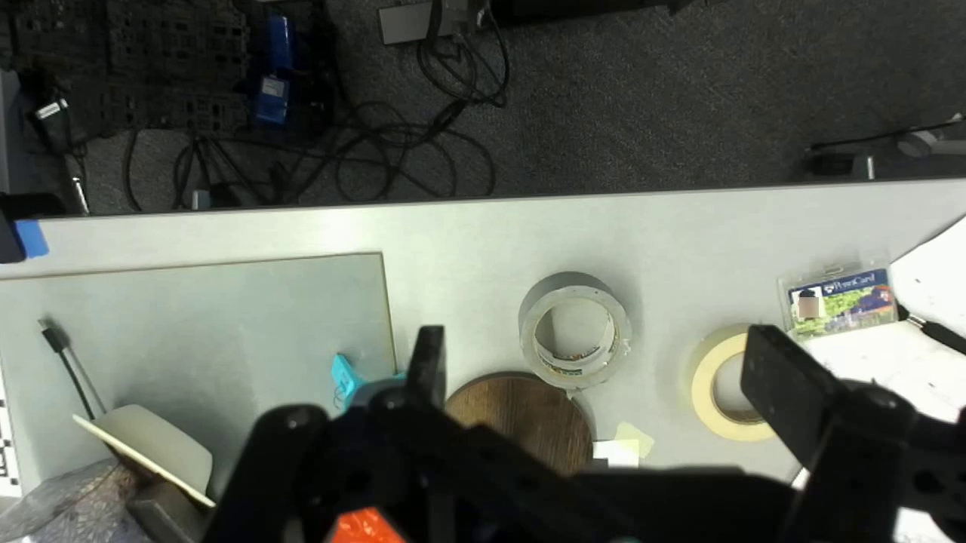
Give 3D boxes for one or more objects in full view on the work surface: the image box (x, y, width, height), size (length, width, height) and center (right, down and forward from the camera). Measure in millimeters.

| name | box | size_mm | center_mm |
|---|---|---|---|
| gray duct tape roll | [519, 272, 113, 119] | [106, 102, 51] | [89, 52, 537] |

